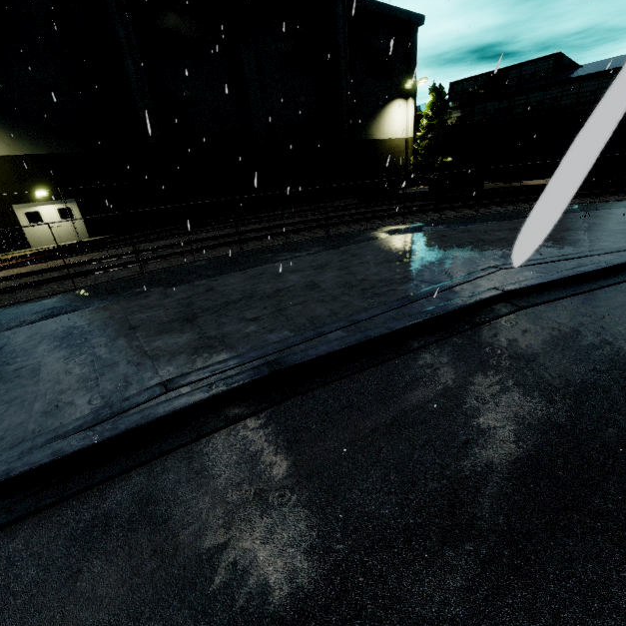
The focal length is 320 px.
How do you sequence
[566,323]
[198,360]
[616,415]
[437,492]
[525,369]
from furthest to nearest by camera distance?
[566,323] > [198,360] > [525,369] > [616,415] > [437,492]

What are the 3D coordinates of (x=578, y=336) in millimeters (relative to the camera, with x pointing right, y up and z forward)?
(4419, -398, 5279)

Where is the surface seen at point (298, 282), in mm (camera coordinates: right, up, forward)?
(-397, 823, 8494)

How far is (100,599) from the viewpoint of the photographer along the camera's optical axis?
255cm

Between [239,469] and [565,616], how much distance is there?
293 cm

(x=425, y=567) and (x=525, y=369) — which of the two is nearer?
(x=425, y=567)

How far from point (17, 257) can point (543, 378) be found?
20517 millimetres

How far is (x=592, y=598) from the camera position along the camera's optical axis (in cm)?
224

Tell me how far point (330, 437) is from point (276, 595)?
1621 mm

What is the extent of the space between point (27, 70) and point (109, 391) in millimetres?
22690

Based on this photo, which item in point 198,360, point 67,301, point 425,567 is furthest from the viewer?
point 67,301

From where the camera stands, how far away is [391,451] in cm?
356

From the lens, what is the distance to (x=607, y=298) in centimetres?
647

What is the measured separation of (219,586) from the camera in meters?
2.55

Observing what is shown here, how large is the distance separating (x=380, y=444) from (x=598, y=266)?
24.3 ft

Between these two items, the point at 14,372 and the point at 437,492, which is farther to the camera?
the point at 14,372

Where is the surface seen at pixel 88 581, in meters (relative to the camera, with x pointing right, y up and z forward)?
(-1.89, -2.26, 2.68)

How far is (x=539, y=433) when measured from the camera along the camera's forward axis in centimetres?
358

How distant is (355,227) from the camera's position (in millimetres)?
15595

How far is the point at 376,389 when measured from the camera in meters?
4.56

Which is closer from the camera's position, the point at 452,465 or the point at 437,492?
the point at 437,492

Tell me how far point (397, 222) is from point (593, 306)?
35.2ft

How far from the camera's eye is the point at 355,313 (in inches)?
247
